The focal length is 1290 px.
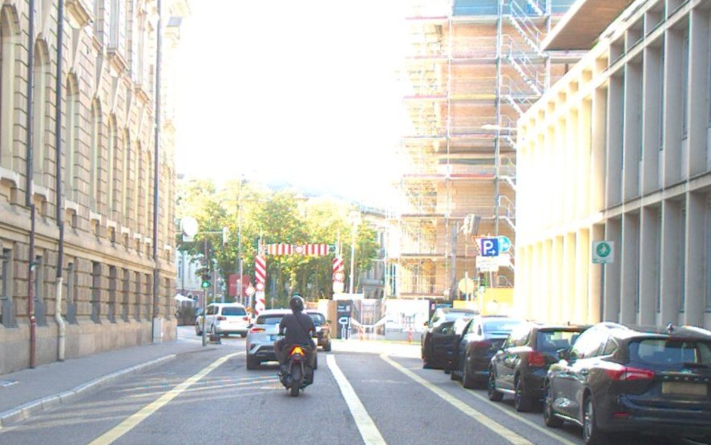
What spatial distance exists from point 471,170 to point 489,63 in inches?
217

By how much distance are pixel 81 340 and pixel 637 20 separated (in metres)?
16.8

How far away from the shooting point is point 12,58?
28264mm

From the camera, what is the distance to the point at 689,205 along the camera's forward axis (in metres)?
28.7

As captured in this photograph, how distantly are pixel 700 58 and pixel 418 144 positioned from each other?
42.8 m

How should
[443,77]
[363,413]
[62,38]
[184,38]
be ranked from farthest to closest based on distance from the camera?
[443,77], [184,38], [62,38], [363,413]

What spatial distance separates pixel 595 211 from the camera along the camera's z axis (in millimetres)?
38480

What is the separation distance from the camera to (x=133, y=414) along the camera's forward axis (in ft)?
60.1

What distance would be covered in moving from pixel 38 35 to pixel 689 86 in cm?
1466

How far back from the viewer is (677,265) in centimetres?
3055

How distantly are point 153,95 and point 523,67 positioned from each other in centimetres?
2551

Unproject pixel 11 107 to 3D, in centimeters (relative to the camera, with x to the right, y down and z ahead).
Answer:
(-759, -245, 2820)

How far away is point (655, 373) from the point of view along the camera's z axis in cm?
1546

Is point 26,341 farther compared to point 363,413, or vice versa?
point 26,341

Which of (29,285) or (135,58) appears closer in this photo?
(29,285)

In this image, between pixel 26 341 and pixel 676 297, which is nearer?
pixel 26 341

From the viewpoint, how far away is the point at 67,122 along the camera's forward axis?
3602 cm

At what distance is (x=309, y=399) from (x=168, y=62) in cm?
3750

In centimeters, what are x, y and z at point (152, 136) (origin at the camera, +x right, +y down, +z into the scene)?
(-825, -335, 5238)

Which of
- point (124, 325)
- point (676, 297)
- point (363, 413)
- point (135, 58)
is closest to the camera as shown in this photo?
point (363, 413)

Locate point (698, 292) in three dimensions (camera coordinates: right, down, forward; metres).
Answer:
(7.26, 1.45, 28.58)

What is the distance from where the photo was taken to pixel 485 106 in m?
72.2

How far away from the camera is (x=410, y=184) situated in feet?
234
